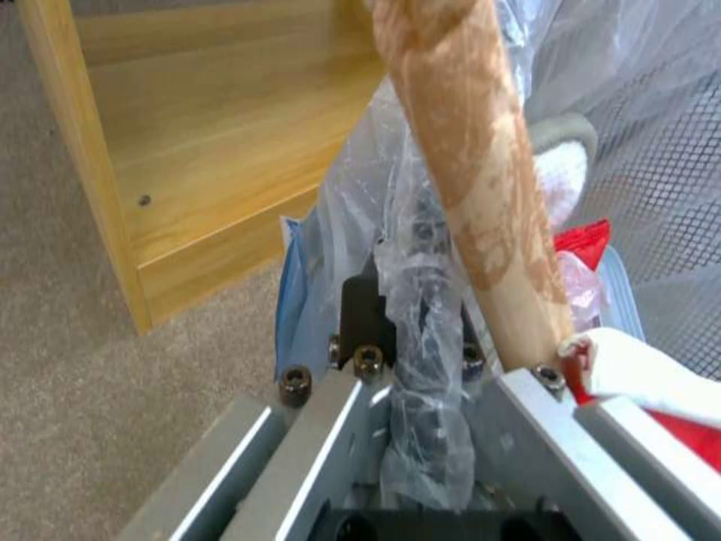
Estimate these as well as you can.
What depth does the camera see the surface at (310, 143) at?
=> 0.554 m
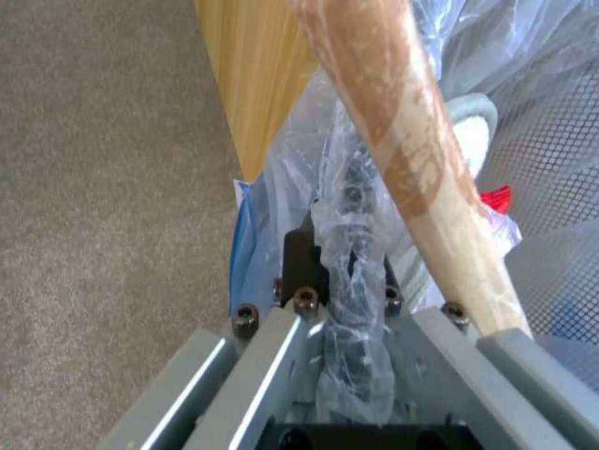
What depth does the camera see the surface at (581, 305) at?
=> 0.207 m
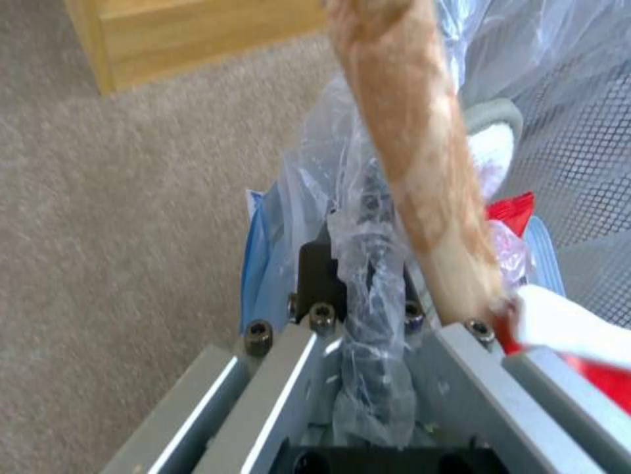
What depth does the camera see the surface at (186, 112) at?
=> 0.450 m
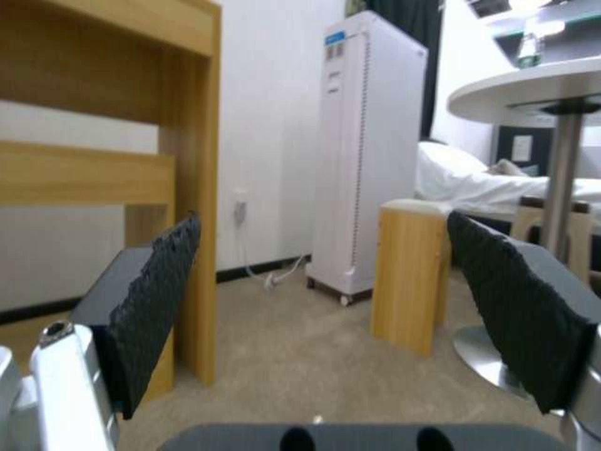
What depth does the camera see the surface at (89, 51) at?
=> 0.841 m
